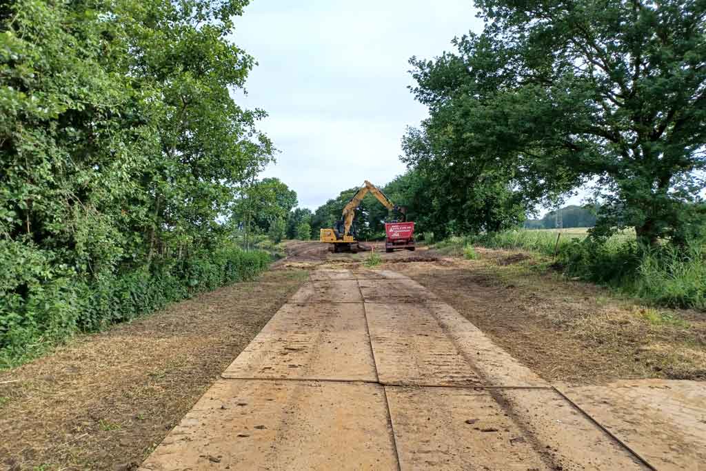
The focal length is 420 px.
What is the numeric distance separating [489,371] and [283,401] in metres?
2.32

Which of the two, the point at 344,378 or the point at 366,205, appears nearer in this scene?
the point at 344,378

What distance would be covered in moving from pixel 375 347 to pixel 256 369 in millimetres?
1622

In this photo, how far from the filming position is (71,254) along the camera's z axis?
6.01 m

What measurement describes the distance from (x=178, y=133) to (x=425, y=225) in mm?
27363

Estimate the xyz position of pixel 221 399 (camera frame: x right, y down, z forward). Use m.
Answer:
(-1.22, 1.53, 3.91)

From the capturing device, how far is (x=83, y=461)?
2.93m

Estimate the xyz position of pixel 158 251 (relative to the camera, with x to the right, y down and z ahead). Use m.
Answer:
(-4.29, 0.35, 9.25)

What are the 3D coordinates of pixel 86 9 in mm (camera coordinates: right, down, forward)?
(-4102, -3481, 6465)

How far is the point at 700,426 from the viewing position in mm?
3395

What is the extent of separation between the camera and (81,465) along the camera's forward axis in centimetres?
287

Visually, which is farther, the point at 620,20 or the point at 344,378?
the point at 620,20

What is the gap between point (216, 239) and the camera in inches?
397

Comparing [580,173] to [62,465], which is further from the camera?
[580,173]

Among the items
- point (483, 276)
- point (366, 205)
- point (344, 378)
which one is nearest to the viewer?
point (344, 378)

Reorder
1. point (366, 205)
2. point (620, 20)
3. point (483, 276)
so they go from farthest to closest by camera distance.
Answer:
point (366, 205) → point (483, 276) → point (620, 20)

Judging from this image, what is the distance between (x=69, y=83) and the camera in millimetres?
5547

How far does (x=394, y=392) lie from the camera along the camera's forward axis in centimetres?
407

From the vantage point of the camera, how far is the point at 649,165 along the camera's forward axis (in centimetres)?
892

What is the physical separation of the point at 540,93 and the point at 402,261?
10.7m

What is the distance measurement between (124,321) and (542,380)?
6641 mm

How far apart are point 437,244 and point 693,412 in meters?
25.5

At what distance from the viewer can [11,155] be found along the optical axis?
17.1 ft
